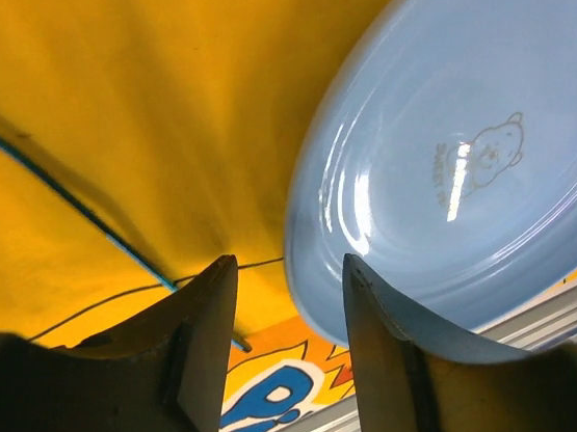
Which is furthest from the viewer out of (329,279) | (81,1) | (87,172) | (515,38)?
(329,279)

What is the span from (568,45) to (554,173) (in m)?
0.070

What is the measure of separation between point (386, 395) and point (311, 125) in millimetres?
83

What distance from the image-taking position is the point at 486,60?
13.8cm

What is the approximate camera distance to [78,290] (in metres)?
0.141

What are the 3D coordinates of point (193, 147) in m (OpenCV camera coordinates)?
(-0.029, -0.021, 0.123)

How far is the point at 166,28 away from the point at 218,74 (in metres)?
0.018

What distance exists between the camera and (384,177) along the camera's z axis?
0.507 feet

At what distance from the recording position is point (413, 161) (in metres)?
0.155

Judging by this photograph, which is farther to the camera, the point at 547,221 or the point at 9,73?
the point at 547,221

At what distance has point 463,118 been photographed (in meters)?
0.151

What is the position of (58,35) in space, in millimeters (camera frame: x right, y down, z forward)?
(-53, -42, 92)

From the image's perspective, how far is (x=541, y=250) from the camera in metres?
0.226

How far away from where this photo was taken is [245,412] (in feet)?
0.808

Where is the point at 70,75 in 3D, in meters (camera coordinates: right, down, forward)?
(-0.054, -0.035, 0.098)

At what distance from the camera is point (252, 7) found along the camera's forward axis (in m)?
0.103

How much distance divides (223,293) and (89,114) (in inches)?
2.43

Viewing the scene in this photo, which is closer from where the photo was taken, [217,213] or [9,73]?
[9,73]

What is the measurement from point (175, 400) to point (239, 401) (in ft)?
0.579

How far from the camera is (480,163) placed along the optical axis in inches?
6.71

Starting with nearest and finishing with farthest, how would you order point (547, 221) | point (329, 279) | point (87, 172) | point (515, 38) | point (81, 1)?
point (81, 1)
point (87, 172)
point (515, 38)
point (329, 279)
point (547, 221)

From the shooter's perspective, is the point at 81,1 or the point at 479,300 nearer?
the point at 81,1

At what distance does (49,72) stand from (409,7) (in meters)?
0.098
